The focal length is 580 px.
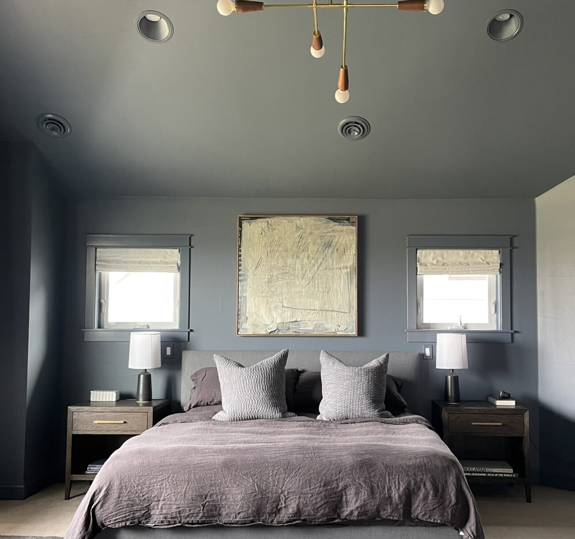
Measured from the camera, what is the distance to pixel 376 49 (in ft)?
11.6

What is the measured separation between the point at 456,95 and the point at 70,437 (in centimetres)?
359

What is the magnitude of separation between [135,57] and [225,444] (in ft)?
7.84

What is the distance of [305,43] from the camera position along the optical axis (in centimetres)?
350

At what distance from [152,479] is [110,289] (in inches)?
97.5

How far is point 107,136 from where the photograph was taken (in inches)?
168

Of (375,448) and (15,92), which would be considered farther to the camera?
(15,92)

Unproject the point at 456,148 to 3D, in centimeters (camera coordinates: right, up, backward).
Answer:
(126, 90, -434)

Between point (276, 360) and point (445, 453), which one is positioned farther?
point (276, 360)

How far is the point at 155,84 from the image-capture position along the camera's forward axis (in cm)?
379

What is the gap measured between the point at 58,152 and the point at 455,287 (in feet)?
11.1

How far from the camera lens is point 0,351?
4.18m

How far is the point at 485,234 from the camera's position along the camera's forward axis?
4.88m

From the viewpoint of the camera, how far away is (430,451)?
2922 millimetres

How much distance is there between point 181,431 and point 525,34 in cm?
309

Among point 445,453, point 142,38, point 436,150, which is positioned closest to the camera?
point 445,453

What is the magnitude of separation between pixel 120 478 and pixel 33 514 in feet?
4.77

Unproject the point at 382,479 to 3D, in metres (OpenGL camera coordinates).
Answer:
(0.46, -1.01, -2.77)

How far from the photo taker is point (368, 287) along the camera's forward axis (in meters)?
4.84

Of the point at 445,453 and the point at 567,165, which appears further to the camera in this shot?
the point at 567,165

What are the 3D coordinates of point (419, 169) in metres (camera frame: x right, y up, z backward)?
(1.04, 0.79, -4.57)

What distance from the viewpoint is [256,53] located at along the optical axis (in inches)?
141

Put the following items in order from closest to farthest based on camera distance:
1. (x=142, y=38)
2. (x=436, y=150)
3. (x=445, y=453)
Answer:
1. (x=445, y=453)
2. (x=142, y=38)
3. (x=436, y=150)
